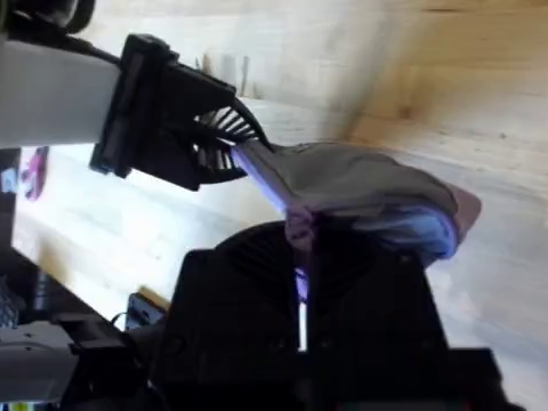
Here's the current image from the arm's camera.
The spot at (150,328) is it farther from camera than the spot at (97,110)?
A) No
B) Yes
B) Yes
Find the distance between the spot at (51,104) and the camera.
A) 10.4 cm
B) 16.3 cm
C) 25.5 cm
C) 25.5 cm
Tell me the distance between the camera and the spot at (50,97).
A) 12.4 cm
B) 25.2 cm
B) 25.2 cm
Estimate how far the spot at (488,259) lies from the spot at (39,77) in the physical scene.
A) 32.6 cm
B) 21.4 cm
A) 32.6 cm
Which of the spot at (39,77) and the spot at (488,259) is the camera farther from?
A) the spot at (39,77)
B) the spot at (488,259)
B) the spot at (488,259)
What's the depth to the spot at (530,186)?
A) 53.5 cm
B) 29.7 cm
B) 29.7 cm
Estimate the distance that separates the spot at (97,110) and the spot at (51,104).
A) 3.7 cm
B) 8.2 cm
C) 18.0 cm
A) 3.7 cm
